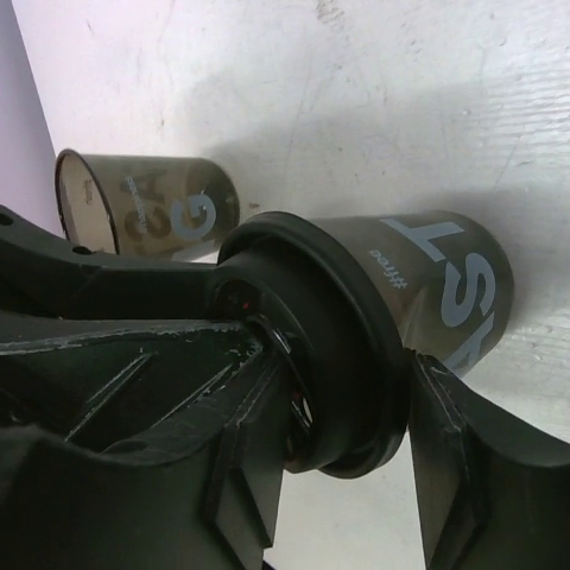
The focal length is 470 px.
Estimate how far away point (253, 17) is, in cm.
26.5
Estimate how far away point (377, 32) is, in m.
0.212
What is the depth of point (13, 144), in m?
0.562
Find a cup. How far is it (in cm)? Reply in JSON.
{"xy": [154, 207], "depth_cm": 26.6}
